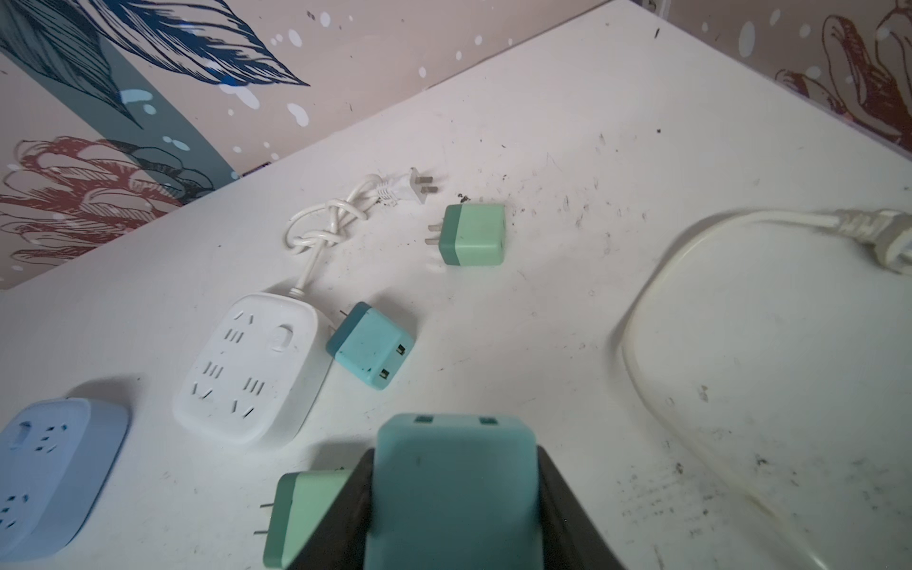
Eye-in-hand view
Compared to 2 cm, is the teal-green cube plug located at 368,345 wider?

yes

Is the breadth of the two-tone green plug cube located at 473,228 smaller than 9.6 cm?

yes

